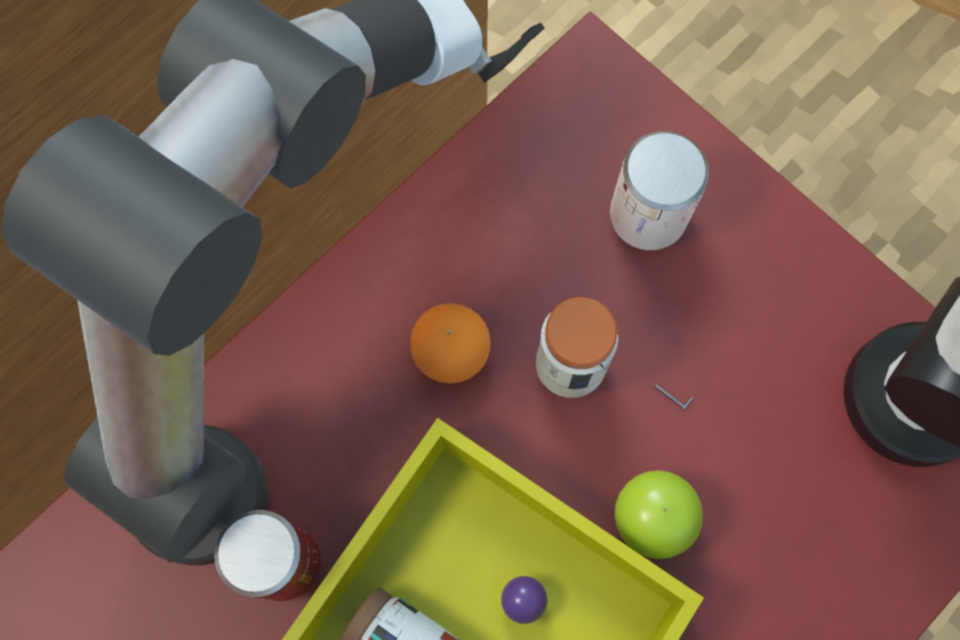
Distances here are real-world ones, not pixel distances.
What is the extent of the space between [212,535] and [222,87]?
0.436 metres

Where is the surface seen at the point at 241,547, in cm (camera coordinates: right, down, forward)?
(-18.4, 17.5, 85.4)

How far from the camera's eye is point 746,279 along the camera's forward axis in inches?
40.94

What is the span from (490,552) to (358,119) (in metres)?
0.556

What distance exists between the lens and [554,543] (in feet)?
3.186

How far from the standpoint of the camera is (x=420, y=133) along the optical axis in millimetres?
1459

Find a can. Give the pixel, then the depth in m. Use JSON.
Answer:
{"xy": [267, 557], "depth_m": 0.852}

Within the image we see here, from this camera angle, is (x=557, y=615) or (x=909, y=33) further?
(x=909, y=33)

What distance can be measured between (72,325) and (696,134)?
0.652 m

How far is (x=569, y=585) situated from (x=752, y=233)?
0.373 metres

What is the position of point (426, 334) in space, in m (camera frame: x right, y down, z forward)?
(-0.046, 0.013, 0.963)

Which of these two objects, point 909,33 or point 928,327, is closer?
point 928,327

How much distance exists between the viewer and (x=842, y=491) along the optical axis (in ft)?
3.233

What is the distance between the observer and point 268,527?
33.78 inches

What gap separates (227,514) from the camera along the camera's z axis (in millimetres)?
947

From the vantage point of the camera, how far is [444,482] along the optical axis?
0.986 metres

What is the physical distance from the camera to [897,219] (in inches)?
70.03

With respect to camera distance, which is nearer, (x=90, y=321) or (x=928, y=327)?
(x=90, y=321)
